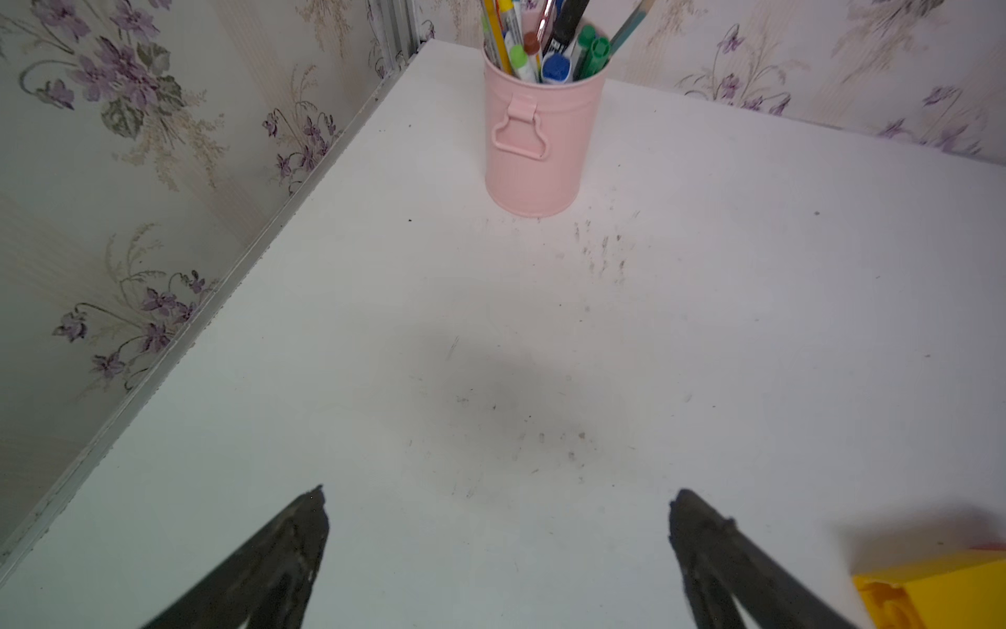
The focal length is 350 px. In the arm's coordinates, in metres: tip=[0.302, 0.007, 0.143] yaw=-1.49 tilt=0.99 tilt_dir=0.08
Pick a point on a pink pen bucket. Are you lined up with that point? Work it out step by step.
Pink pen bucket: at (539, 119)
Where the gripper would land if lowered straight down: (497, 518)
Offset right in the image ≈ 0.029 m
Offset up in the image ≈ 0.227 m
Image right, in the arm's axes = (cos(yaw), sin(yaw)) = (cos(-1.49), sin(-1.49)) = (0.081, -0.997)
Image up, in the arm's axes = (-sin(yaw), cos(yaw)) = (0.997, 0.081)
Move = offset right · image right + offset up · image up = 0.029 · (0.081, -0.997) + 0.227 · (0.997, 0.081) = (0.229, -0.011) m
New position = tip + move = (0.302, 0.007) + (0.229, -0.011) = (0.531, -0.004) m
Distance to move = √(0.229² + (-0.011)²) = 0.229 m
Lined up (within 0.02 m)? 0.229 ≥ 0.02, so no
